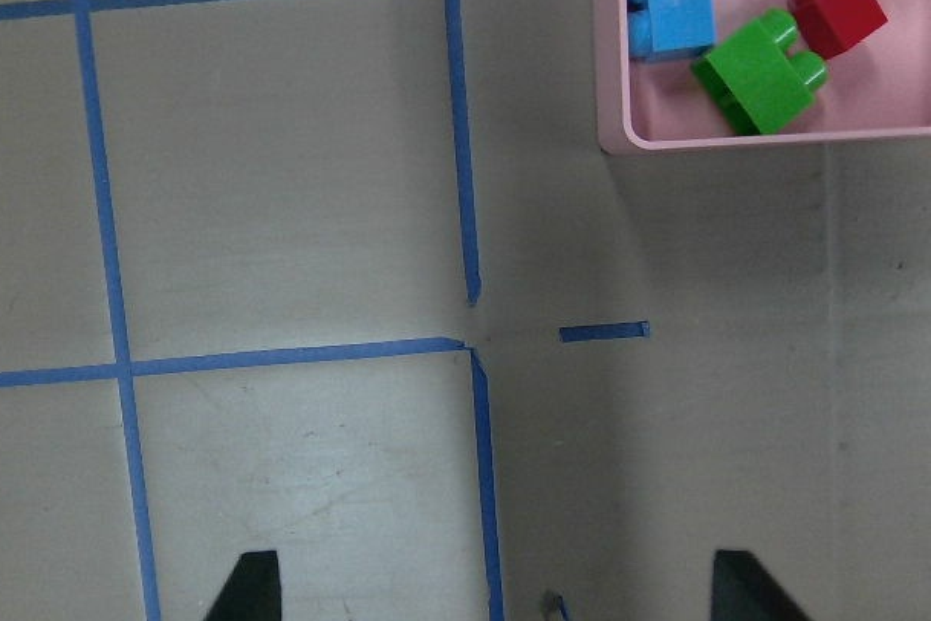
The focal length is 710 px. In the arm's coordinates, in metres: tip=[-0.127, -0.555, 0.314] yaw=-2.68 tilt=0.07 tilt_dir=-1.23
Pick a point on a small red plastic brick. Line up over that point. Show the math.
Small red plastic brick: pixel (836, 13)
Spot straight below the gripper: (465, 369)
Error right in the picture: about 0.228 m
Error up in the picture: about 0.215 m
Picture right, in the arm's axes = (cos(yaw), sin(yaw)) = (cos(-2.68), sin(-2.68)) = (-0.895, -0.445)
Picture up, in the arm's axes = (-sin(yaw), cos(yaw)) = (0.445, -0.895)
Move = error right * picture right + error up * picture up = 0.228 * (-0.895, -0.445) + 0.215 * (0.445, -0.895) = (-0.108, -0.294) m
Target = tip + move = (-0.127, -0.555) + (-0.108, -0.294) = (-0.235, -0.849) m
Distance to move = sqrt((-0.108)^2 + (-0.294)^2) = 0.313 m
Already lined up (within 0.02 m)? 0.313 >= 0.02, so no
